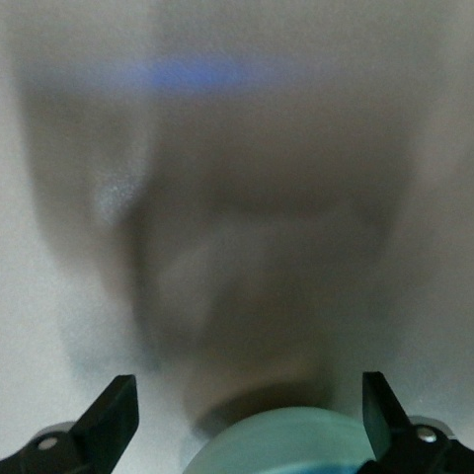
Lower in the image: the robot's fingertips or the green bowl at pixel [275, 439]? the green bowl at pixel [275, 439]
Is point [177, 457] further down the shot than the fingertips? yes
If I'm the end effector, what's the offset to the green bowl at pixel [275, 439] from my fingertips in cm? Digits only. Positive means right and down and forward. [1.0, 2.1, -1.2]
